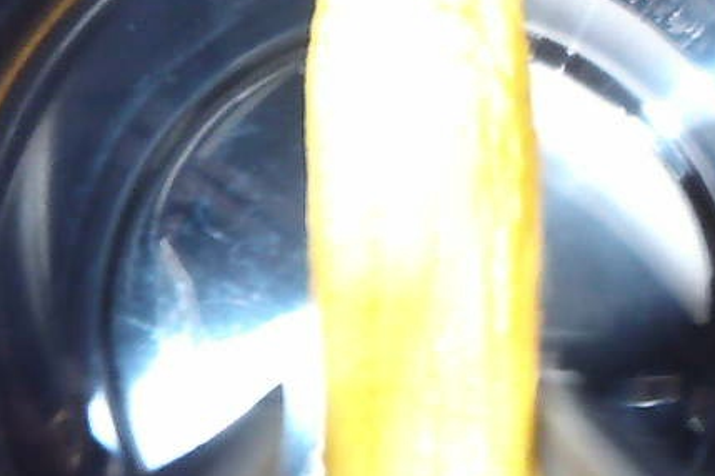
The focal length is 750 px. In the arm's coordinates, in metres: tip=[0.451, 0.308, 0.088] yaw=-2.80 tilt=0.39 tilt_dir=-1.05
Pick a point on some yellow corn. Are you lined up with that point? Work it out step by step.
Yellow corn: pixel (422, 228)
Going straight down, the gripper lands at: (426, 387)
Error right in the picture ≈ 0.001 m
Error up in the picture ≈ 0.027 m
Picture right, in the arm's axes = (cos(yaw), sin(yaw)) = (cos(-2.80), sin(-2.80)) = (-0.942, -0.335)
Picture up, in the arm's axes = (-sin(yaw), cos(yaw)) = (0.335, -0.942)
Move = error right × picture right + error up × picture up = 0.001 × (-0.942, -0.335) + 0.027 × (0.335, -0.942) = (0.008, -0.026) m
Goal = tip + move = (0.451, 0.308) + (0.008, -0.026) = (0.459, 0.282) m
Length of the move = √(0.008² + (-0.026)²) = 0.027 m
Lined up (within 0.02 m)? 0.027 ≥ 0.02, so no
